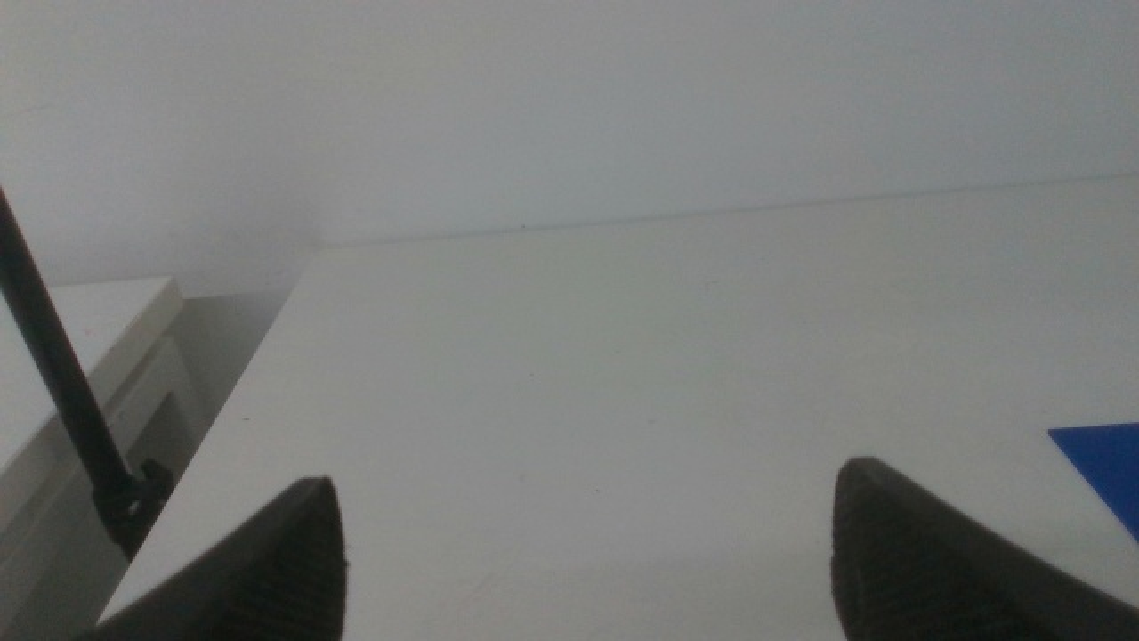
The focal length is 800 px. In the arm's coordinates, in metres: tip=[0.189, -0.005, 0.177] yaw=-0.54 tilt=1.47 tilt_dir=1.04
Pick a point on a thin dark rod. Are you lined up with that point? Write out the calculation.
Thin dark rod: pixel (73, 401)
Going straight down, the gripper lands: below the image
Gap right in the image ≈ -0.277 m
Gap up in the image ≈ 0.269 m
Image right, in the arm's axes = (cos(yaw), sin(yaw)) = (cos(-0.54), sin(-0.54)) = (0.858, -0.514)
Image up, in the arm's axes = (-sin(yaw), cos(yaw)) = (0.514, 0.858)
Move = gap right × image right + gap up × image up = -0.277 × (0.858, -0.514) + 0.269 × (0.514, 0.858) = (-0.099, 0.373) m
New position = tip + move = (0.189, -0.005) + (-0.099, 0.373) = (0.090, 0.368) m
Length of the move = √((-0.099)² + 0.373²) = 0.386 m
Lined up (within 0.02 m)? 0.386 ≥ 0.02, so no
